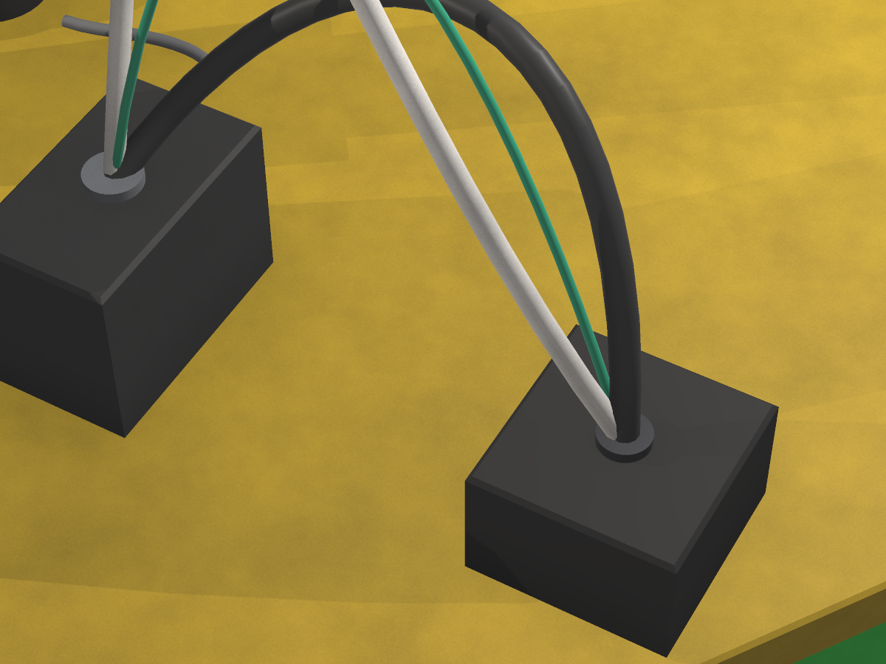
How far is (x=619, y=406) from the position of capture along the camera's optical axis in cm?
89.0

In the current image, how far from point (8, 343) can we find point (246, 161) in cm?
12.6

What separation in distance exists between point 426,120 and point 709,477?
18.7 cm

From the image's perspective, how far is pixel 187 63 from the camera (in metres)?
1.15

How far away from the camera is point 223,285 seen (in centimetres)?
101.5

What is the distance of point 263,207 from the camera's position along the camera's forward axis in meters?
1.02

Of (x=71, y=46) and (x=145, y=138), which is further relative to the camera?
(x=71, y=46)

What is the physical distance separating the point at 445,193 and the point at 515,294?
23.8 centimetres

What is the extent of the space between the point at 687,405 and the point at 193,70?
0.24 meters

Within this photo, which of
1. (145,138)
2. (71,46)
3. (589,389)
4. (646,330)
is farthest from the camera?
(71,46)

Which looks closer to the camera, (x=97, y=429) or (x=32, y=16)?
(x=97, y=429)

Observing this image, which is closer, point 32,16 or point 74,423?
point 74,423

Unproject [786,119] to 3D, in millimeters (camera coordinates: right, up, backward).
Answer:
(165, 102, -1116)

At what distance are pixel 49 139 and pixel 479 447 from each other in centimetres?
27.8

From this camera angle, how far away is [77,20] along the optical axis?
115.8 cm

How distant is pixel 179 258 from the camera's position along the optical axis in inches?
38.11

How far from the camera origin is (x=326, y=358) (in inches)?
40.02

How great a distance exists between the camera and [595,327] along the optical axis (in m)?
1.03

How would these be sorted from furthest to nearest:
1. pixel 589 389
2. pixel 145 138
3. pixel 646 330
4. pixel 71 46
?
1. pixel 71 46
2. pixel 646 330
3. pixel 145 138
4. pixel 589 389

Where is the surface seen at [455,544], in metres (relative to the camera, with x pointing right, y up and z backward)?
(0.005, -0.087, -0.949)

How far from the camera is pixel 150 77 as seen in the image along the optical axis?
1139mm

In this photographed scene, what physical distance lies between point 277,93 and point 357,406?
0.20 metres

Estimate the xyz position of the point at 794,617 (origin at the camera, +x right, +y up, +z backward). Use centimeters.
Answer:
(13.9, -11.3, -92.4)
